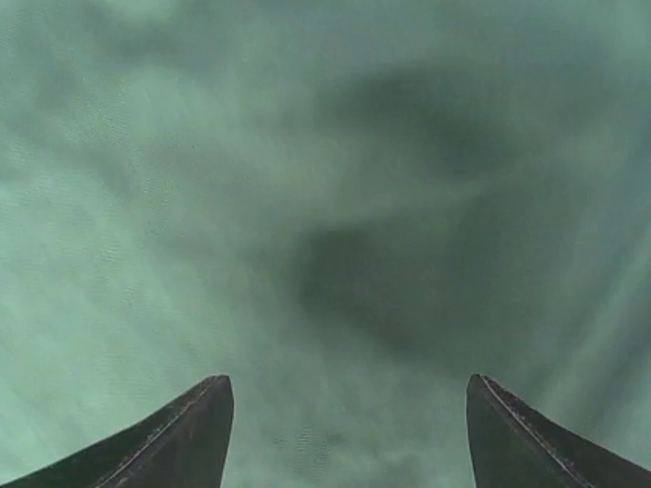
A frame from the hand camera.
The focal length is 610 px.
(1) aligned with the cloth @ <343, 173> within 1 centimeter? True or false?
Solution: False
